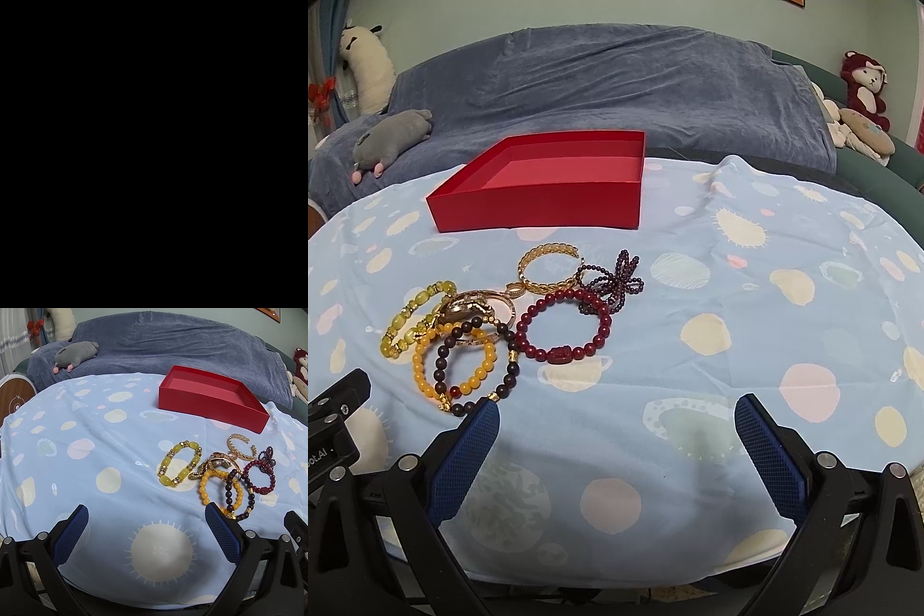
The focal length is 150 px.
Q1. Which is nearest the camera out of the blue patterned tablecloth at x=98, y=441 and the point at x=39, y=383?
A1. The blue patterned tablecloth at x=98, y=441 sits closer.

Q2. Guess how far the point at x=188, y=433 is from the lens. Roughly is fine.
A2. The point at x=188, y=433 sits about 10 inches away.

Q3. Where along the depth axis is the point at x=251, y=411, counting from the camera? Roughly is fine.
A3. About 9 inches.

